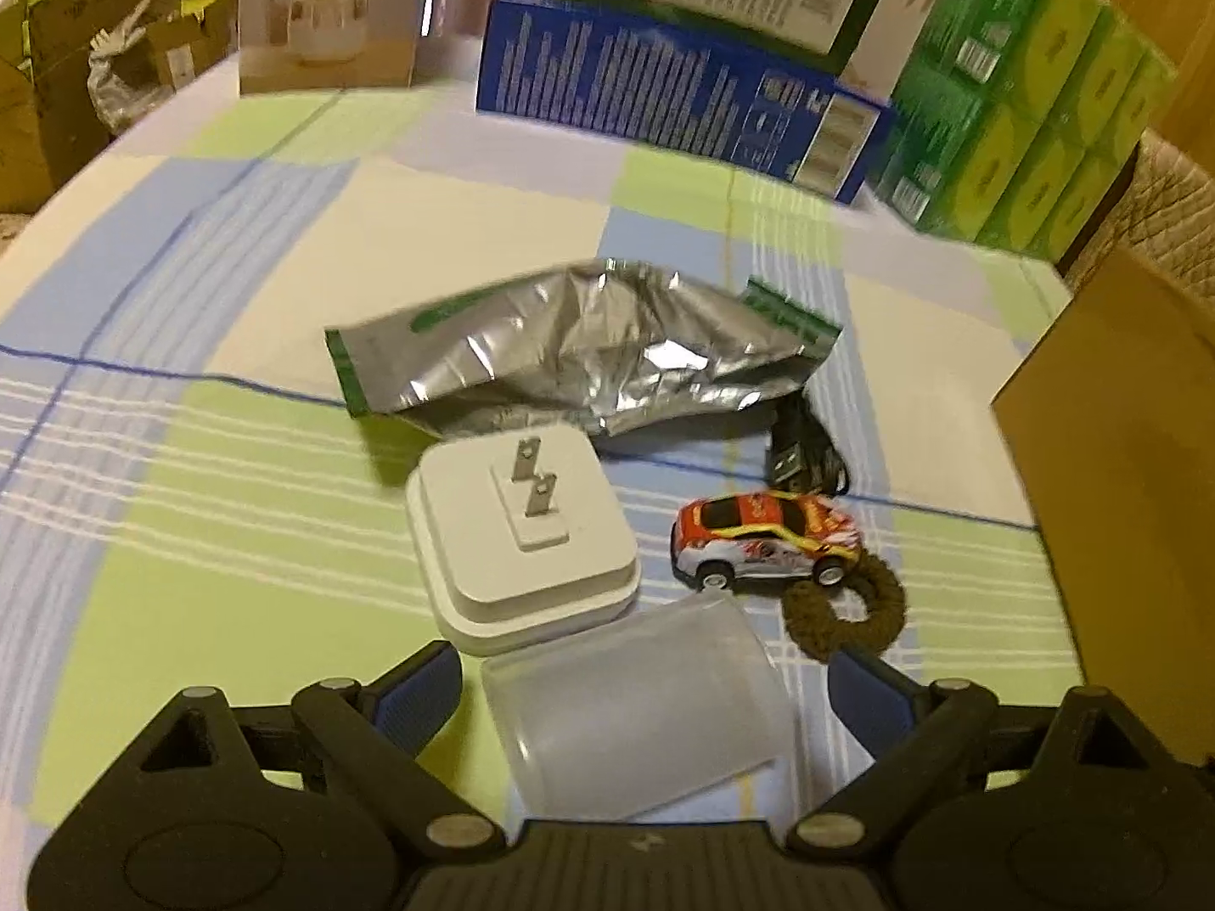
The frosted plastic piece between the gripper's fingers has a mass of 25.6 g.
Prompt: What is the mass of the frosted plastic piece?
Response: Its mass is 25.6 g.

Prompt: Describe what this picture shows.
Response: A gripper reaches over a table with a plaid cloth that holds a white plug adapter, a toy car, a silver foil packet, a clear frosted plastic piece, a brown fuzzy ring and a black cable, with boxes around the edges.

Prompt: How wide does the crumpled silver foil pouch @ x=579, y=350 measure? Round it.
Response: Approximately 6 centimeters.

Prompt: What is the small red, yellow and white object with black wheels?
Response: It is a toy car.

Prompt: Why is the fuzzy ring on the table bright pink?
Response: It isn't pink; it's brown.

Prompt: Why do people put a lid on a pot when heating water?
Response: A lid keeps heat in, so the water boils sooner.

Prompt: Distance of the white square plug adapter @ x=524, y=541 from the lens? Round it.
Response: Roughly 17 centimeters.

